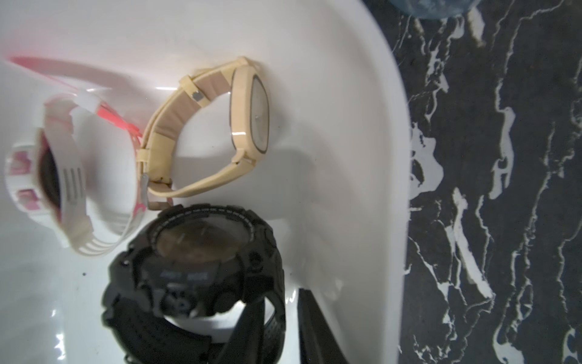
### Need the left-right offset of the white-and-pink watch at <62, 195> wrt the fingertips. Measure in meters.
left: 0.10

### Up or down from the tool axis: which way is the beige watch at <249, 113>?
up

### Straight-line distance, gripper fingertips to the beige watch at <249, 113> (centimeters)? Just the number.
8

